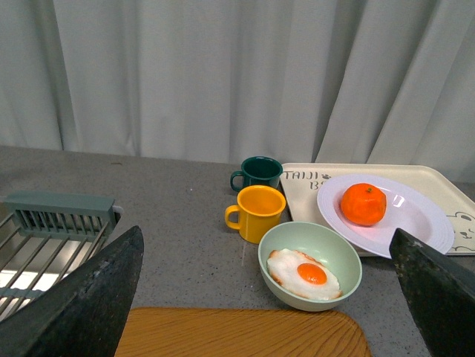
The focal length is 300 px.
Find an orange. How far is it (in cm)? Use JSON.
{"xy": [364, 201], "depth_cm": 49.3}
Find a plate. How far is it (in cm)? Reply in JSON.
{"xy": [411, 212], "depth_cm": 55.8}
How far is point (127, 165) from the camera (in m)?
0.664
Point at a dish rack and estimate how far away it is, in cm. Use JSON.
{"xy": [52, 230], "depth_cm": 54.4}
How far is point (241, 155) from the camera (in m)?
0.680
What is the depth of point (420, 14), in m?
0.514
